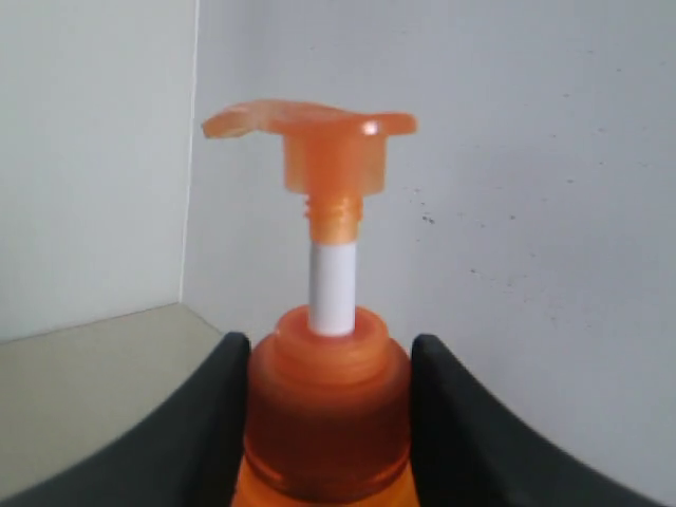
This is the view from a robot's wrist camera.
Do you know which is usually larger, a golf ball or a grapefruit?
A grapefruit
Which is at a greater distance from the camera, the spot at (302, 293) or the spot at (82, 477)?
spot at (302, 293)
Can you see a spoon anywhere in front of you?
No, there is no spoon in view.
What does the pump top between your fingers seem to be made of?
It seems to be made of plastic.
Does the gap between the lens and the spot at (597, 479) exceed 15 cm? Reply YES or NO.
NO
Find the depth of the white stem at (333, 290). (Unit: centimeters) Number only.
9.9
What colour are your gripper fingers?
Black
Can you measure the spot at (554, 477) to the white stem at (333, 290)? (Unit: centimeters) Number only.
4.8
